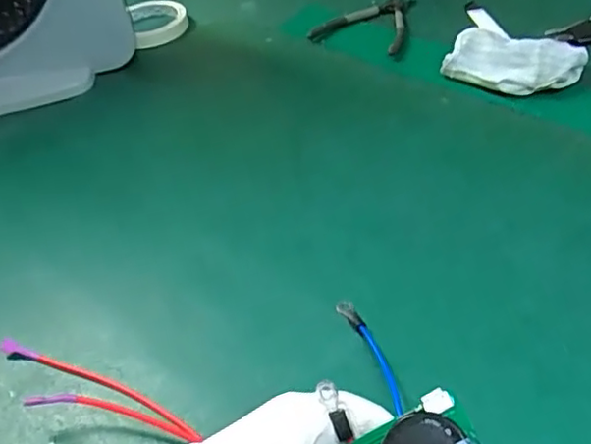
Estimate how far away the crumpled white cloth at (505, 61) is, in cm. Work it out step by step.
Edges: (445, 55), (581, 76)
Physical span ≈ 13.2 cm
Span in pixels = √((581 − 445)² + (76 − 55)²) = 138 px
Focal length ≈ 600 px
Depth = focal length × physical span ÷ span in pixels = 600 × 13.2 ÷ 138 = 57.4 cm
